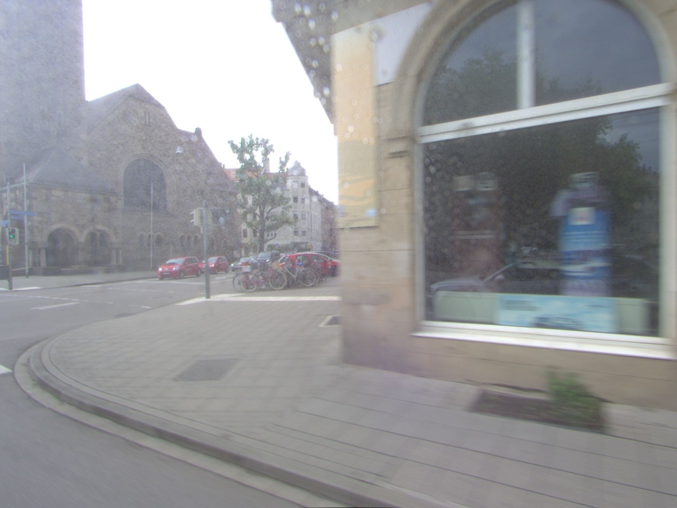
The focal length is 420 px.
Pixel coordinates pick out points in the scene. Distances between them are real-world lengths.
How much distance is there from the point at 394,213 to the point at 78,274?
33811mm

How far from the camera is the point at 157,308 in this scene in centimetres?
1281

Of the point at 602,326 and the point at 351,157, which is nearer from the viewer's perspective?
the point at 602,326

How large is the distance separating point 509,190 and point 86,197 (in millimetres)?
34422

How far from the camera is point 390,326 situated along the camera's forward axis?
15.1ft

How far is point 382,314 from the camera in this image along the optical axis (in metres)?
4.67

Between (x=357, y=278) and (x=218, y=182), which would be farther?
(x=218, y=182)

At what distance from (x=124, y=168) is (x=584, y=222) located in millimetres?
50043

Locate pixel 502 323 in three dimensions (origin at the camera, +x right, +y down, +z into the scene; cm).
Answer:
(173, 71, 432)

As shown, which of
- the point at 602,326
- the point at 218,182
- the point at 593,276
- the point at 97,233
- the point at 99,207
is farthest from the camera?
the point at 218,182

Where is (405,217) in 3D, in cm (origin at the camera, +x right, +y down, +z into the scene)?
(73, -38, 452)

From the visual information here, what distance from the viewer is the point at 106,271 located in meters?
35.2

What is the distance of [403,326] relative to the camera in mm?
4529

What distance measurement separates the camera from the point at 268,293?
14872 millimetres

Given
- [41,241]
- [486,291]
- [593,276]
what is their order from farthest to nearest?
[41,241] → [486,291] → [593,276]

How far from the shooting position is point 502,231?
4.41 metres

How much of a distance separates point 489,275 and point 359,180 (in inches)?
71.8

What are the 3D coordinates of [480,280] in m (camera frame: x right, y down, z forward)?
(1.64, 0.29, 4.73)

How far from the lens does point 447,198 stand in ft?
33.4

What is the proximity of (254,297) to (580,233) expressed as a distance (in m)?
10.9

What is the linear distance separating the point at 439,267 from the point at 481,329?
6217 mm

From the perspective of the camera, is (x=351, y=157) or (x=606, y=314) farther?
(x=351, y=157)

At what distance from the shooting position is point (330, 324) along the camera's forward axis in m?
7.49
